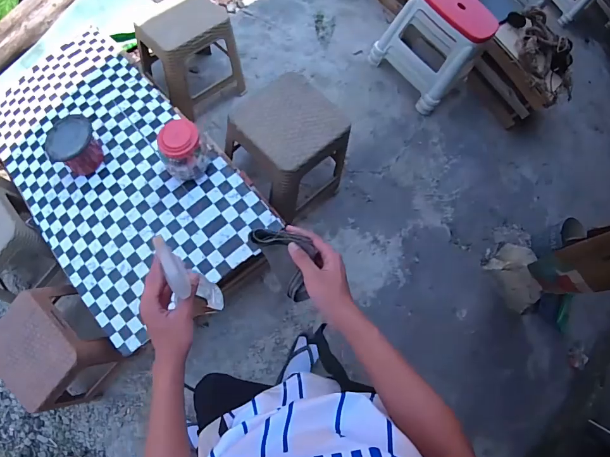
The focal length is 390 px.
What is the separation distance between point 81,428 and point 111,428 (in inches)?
5.29

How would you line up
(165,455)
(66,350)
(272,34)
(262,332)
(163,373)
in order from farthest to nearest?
(272,34)
(262,332)
(66,350)
(163,373)
(165,455)

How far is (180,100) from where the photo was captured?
1331mm

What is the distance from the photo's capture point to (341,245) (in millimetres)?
1570

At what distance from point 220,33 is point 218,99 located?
40.8 centimetres

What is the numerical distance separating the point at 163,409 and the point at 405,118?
65.61 inches

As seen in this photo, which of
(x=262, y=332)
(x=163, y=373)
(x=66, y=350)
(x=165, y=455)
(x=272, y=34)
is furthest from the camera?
(x=272, y=34)

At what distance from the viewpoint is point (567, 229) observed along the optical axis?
149.8 cm

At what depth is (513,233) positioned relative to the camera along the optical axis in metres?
1.759

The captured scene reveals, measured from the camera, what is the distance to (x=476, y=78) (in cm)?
177.7

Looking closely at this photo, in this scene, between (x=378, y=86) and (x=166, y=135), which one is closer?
(x=166, y=135)

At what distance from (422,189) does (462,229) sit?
26.2 centimetres

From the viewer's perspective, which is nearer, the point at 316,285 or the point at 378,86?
the point at 316,285

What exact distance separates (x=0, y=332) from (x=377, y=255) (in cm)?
140.8

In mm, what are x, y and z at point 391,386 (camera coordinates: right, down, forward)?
(116, 202, 467)

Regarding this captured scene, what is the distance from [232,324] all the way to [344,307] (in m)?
1.033

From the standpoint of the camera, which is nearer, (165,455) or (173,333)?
(165,455)

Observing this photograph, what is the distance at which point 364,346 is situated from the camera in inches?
20.14

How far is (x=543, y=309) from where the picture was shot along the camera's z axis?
1.594m

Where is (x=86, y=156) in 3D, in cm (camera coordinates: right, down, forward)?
(-69.5, -25.4, 110.2)

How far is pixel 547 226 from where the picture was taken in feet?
5.948

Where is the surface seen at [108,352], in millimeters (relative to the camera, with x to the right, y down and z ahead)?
(-585, 360, 1012)

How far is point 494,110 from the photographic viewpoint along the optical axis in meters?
1.835
